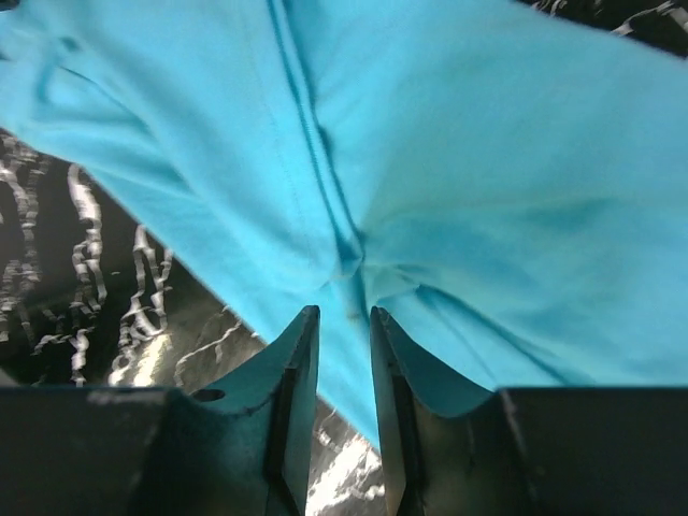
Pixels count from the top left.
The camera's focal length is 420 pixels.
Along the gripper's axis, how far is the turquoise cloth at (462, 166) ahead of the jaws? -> Approx. 37 mm
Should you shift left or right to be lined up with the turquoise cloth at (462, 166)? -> Right
